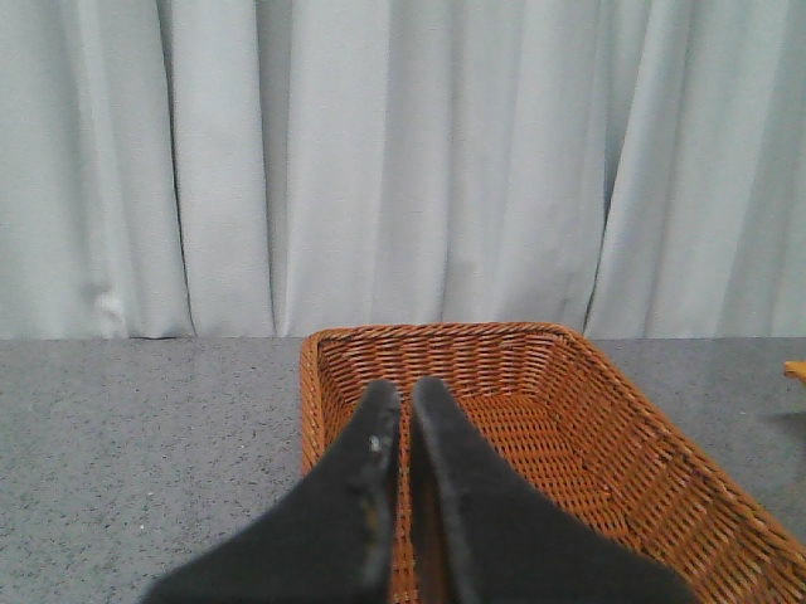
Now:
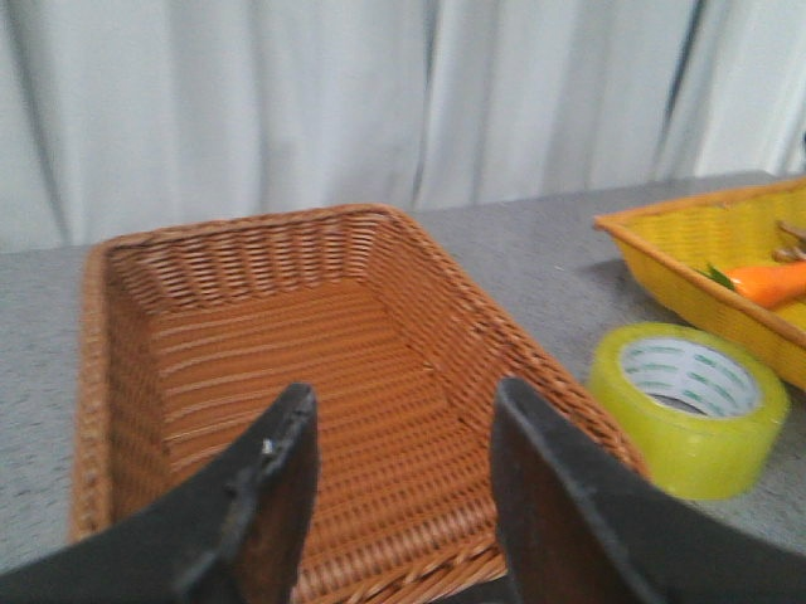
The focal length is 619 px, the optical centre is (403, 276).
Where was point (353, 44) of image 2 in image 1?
[542, 182]
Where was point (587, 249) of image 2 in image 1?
[773, 396]
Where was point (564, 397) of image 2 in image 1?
[765, 537]
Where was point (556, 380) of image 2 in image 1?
[754, 518]
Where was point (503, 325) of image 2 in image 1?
[692, 455]
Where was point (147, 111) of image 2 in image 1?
[359, 228]
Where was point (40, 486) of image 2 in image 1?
hidden
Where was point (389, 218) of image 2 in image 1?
[565, 339]
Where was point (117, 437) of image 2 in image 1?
hidden
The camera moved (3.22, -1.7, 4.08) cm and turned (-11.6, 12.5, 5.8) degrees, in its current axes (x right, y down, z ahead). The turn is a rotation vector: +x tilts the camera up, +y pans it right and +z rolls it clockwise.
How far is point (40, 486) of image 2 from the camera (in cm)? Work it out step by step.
In image 1: hidden, so can't triangulate
Depth ~ 34.1 cm
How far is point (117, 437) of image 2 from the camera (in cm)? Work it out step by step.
In image 1: hidden, so can't triangulate
Depth ~ 29.8 cm
